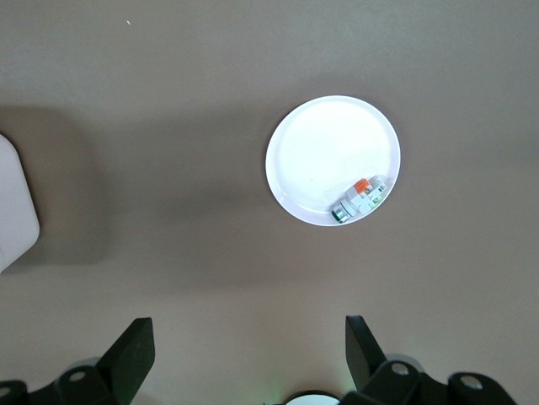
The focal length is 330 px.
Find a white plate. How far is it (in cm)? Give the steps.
Position in the image: (335, 141)
Opposite edges: (271, 190), (393, 128)
Apparent size = √((393 − 271)² + (190 − 128)²) = 137 px
Actual size ≈ 18.3 cm
Distance from the camera = focal length × actual size ÷ apparent size = 330 × 18.3 ÷ 137 = 44.1 cm
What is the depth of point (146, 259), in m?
0.53
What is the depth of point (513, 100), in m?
0.42
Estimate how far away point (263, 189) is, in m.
0.48
